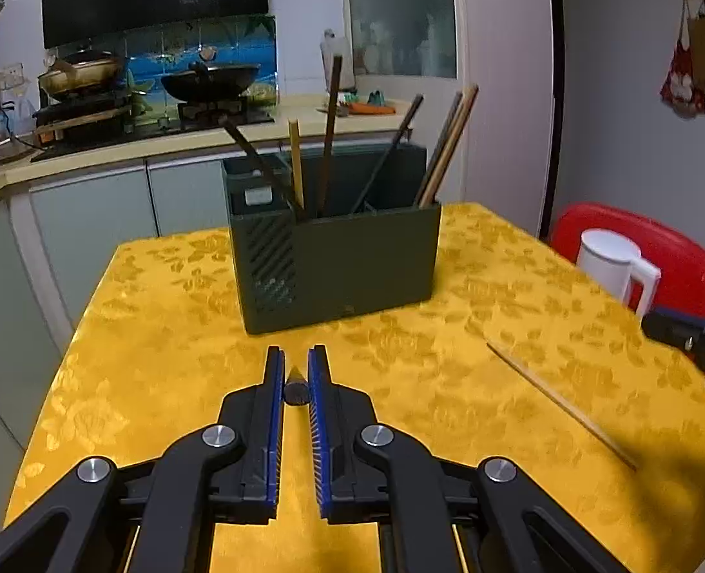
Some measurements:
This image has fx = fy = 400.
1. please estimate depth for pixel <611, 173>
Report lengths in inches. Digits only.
69.2
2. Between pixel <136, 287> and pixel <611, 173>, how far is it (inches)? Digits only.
87.5
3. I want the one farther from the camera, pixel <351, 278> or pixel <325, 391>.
pixel <351, 278>
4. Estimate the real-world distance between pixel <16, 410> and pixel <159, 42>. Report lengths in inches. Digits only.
52.9
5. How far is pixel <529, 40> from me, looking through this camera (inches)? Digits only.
31.3
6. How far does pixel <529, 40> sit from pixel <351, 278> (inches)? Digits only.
34.0
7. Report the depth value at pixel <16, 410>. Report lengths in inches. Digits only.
27.6
